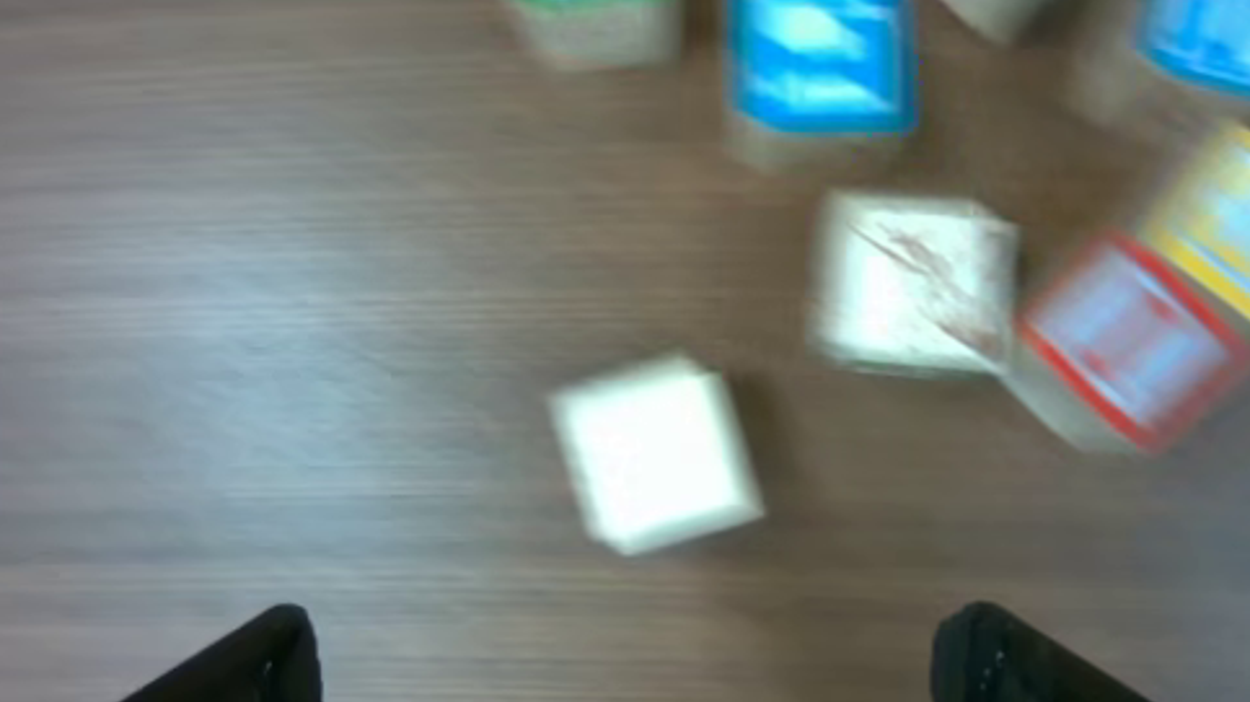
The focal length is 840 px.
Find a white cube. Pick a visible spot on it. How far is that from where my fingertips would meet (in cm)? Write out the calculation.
Where the fingertips would meet: at (634, 650), depth: about 9.5 cm
White cube: at (648, 423), depth: about 16.8 cm
Ahead = object depth - fingertip depth = 16.8 - 9.5 = 7.3 cm
Right of the fingertips: about 0.2 cm
Down from the fingertips: about -2.0 cm
Total distance = sqrt(ahead^2 + right^2 + down^2) = sqrt(7.3^2 + 0.2^2 + (-2.0)^2) = 7.6 cm
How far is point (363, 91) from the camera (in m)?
0.213
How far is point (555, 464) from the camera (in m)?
0.200
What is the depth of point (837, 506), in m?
0.193
